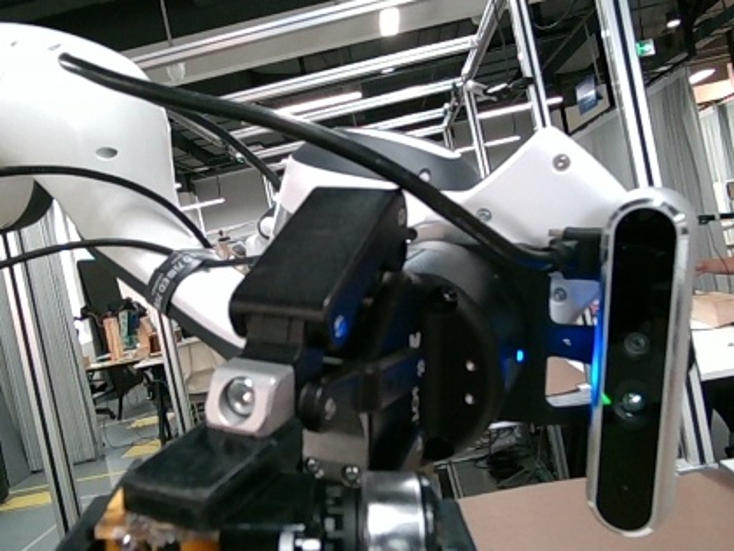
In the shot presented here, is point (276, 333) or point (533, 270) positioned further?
point (533, 270)

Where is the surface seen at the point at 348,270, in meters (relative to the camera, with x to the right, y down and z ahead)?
(-0.005, -0.001, 0.172)

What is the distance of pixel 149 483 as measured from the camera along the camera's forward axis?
12.7 cm

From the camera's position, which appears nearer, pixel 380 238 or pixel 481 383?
pixel 380 238

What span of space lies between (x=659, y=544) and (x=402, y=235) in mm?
936

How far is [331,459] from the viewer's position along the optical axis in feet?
0.615

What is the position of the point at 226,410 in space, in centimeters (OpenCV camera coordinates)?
(-3.1, 3.0, 14.9)

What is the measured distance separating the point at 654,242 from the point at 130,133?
336mm

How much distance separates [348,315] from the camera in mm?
173

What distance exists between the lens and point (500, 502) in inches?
47.95

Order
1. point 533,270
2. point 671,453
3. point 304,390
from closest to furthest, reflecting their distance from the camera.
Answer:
point 304,390, point 671,453, point 533,270

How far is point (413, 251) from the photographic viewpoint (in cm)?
23.6

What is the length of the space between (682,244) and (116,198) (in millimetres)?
335

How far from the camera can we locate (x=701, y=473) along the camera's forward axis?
46.59 inches

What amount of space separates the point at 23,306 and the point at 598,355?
1.163 metres

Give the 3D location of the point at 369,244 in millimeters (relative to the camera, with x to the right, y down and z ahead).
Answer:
(1, -8, 183)

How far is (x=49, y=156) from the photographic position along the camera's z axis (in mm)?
420

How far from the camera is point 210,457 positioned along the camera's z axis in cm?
13.6

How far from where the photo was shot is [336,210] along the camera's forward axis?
196 millimetres

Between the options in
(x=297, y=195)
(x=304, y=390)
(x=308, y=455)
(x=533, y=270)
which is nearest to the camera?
(x=304, y=390)

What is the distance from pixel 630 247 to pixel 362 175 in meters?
0.094

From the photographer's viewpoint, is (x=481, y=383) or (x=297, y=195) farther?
(x=297, y=195)
